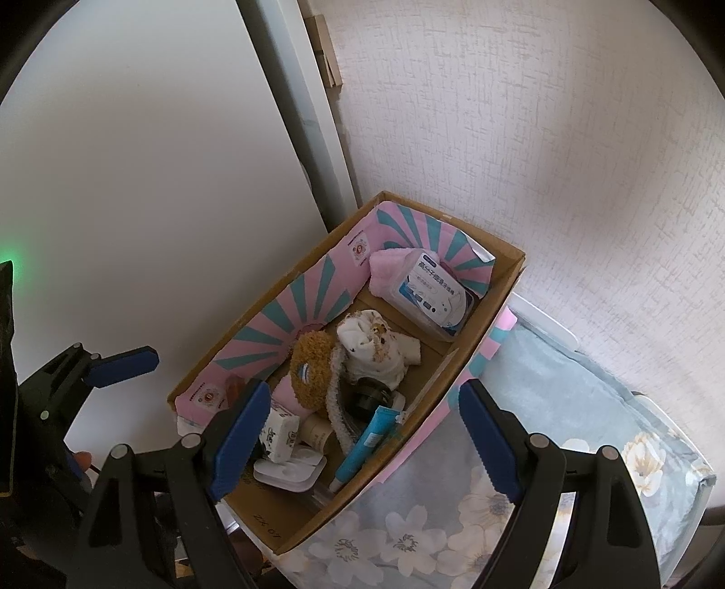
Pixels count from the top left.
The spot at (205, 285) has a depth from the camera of 26.2 centimetres.
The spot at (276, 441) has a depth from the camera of 20.5 centimetres.
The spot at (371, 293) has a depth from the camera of 31.8 centimetres.
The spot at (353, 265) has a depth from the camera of 30.0 centimetres.
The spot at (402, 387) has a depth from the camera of 26.6 centimetres.
